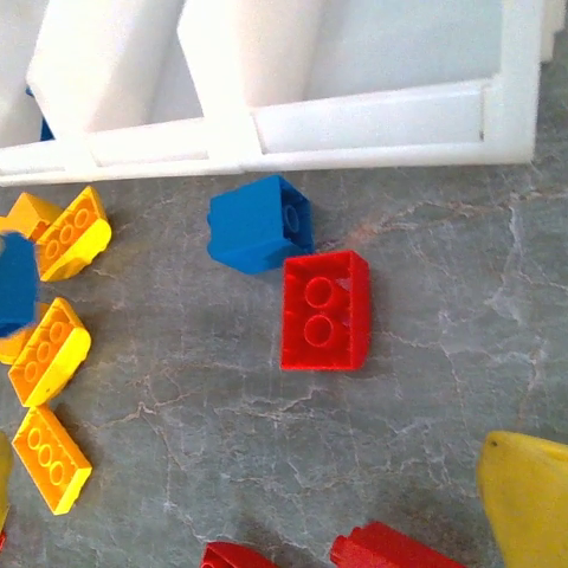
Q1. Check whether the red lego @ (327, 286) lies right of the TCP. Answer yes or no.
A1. Yes.

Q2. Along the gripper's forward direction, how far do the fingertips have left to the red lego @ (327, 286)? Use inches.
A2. 4.1 in.

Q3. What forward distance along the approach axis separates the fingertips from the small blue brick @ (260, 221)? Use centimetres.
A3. 12.7 cm.

